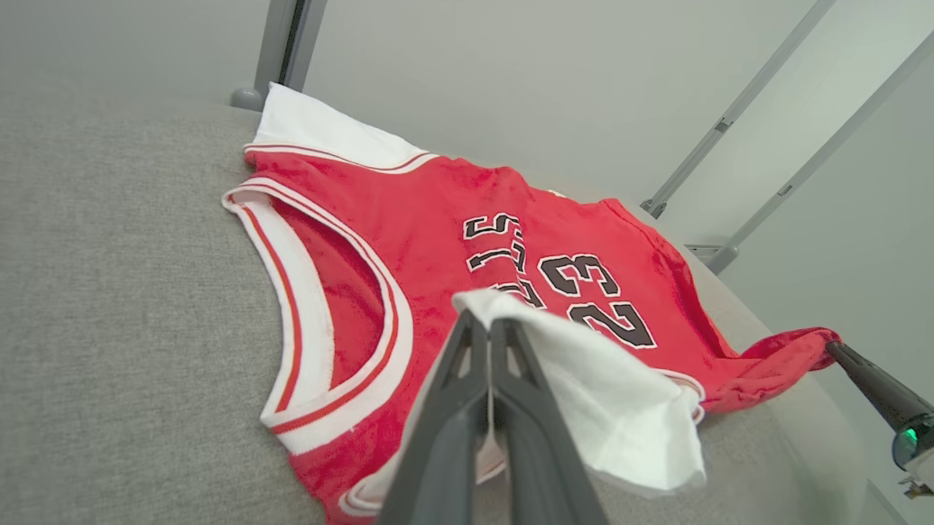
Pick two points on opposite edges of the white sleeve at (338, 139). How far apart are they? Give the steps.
Real size ≈ 10.7 cm
Opposite edges: (263, 115), (405, 161)
Size in the image = √((405 - 263)² + (161 - 115)²) = 149 px
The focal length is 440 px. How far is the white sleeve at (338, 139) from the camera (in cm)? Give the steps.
Depth = focal length · real size / size in the image = 440 · 10.7 / 149 = 31.6 cm
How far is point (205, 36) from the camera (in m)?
0.534
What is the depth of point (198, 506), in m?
0.141
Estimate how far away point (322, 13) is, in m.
0.568
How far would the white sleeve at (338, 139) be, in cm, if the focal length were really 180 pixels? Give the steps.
Depth = focal length · real size / size in the image = 180 · 10.7 / 149 = 12.9 cm
